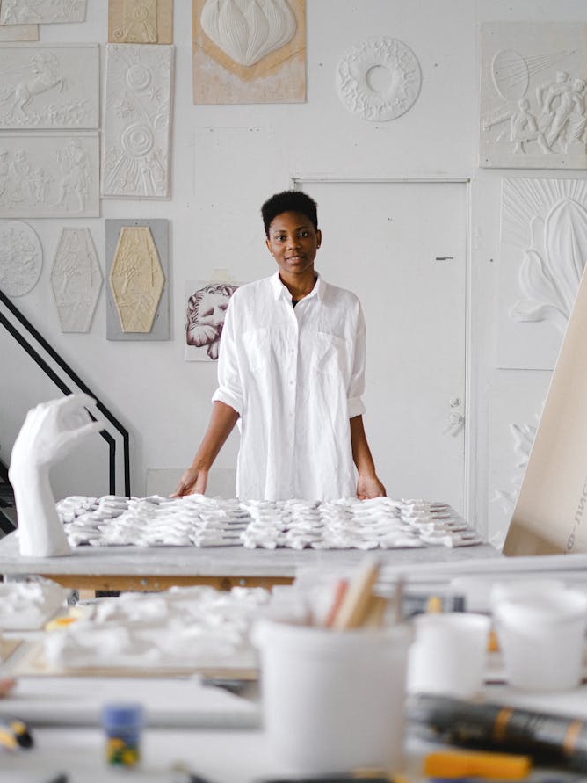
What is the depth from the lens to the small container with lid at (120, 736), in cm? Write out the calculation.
Edges: (123, 704), (119, 767)
Real size parallel to the image plane ≈ 6.2 cm
Size in pixels = √((123 − 119)² + (767 − 704)²) = 63 px
Focal length ≈ 1050 px
Distance = focal length × real size / size in pixels = 1050 × 6.2 / 63 = 103.3 cm
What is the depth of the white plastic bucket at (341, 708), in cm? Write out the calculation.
Edges: (260, 698), (406, 698)
Real size parallel to the image plane ≈ 13.8 cm
Size in pixels = 406 − 260 = 146 px
Distance = focal length × real size / size in pixels = 1050 × 13.8 / 146 = 99.2 cm
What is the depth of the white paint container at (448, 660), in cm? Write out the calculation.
Edges: (448, 613), (448, 696)
Real size parallel to the image plane ≈ 9.4 cm
Size in pixels = 696 − 613 = 83 px
Distance = focal length × real size / size in pixels = 1050 × 9.4 / 83 = 118.9 cm
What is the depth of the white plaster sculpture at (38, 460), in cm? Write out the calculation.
Edges: (73, 394), (26, 558)
Real size parallel to the image plane ≈ 33.8 cm
Size in pixels = √((73 − 26)² + (558 − 394)²) = 171 px
Distance = focal length × real size / size in pixels = 1050 × 33.8 / 171 = 207.5 cm
